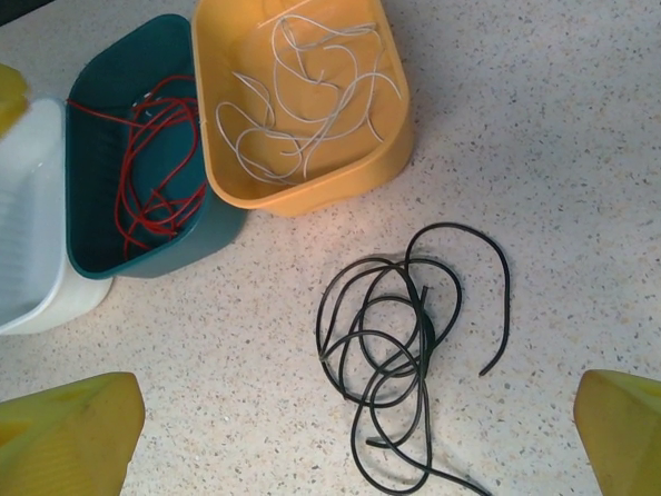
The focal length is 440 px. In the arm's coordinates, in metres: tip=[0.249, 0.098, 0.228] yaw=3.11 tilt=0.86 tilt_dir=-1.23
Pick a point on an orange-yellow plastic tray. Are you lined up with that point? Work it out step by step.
Orange-yellow plastic tray: at (242, 6)
Spot straight below the gripper: (485, 384)
Gap right in the picture ≈ -0.185 m
Gap up in the picture ≈ 0.342 m
Picture right, in the arm's axes = (cos(yaw), sin(yaw)) = (cos(3.11), sin(3.11)) = (-1.000, 0.032)
Picture up, in the arm's axes = (-sin(yaw), cos(yaw)) = (-0.032, -1.000)
Move = gap right × picture right + gap up × picture up = -0.185 × (-1.000, 0.032) + 0.342 × (-0.032, -1.000) = (0.174, -0.348) m
Goal = tip + move = (0.249, 0.098) + (0.174, -0.348) = (0.423, -0.250) m
Length of the move = √(0.174² + (-0.348)²) = 0.389 m
Lined up (within 0.02 m)? 0.389 ≥ 0.02, so no
